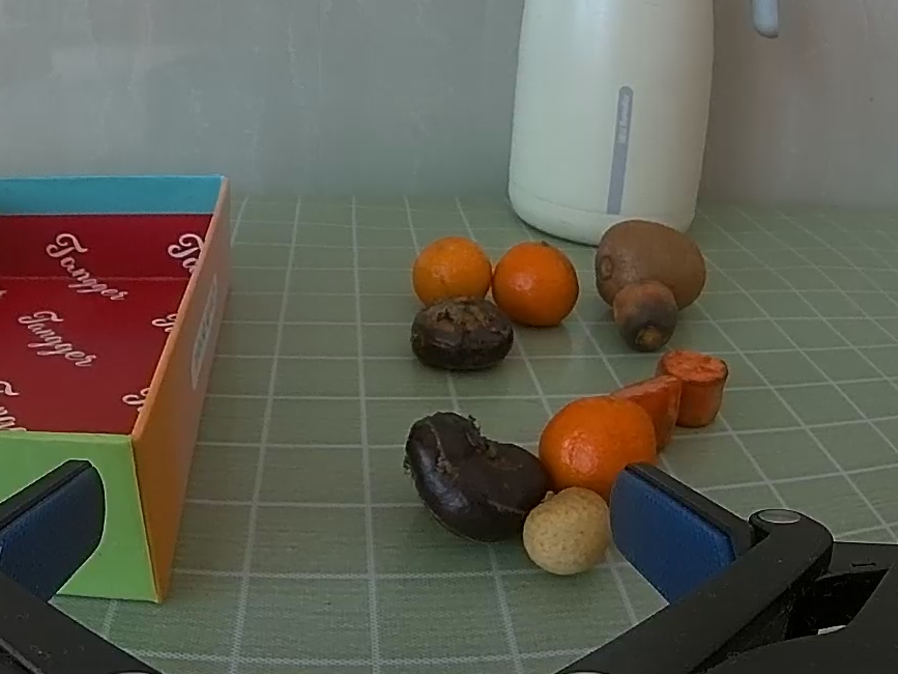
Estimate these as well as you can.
Query: At what distance from the camera does the dark wrinkled fruit seen at x=478, y=484 appear? (Unit: inches) Number only.
Result: 8.7
Query: At what distance from the camera does the white thermos jug seen at x=616, y=17 appear? (Unit: inches) Number only.
Result: 16.6
Query: At what distance from the camera does the tangerine seen at x=594, y=438 appear? (Unit: inches) Number only.
Result: 9.3
Query: narrower than 3 in, the dark wrinkled fruit seen at x=478, y=484?
Result: yes
Query: How far from the white thermos jug seen at x=616, y=17 is the tangerine seen at x=594, y=438? (Unit: inches) Number only.
Result: 11.3
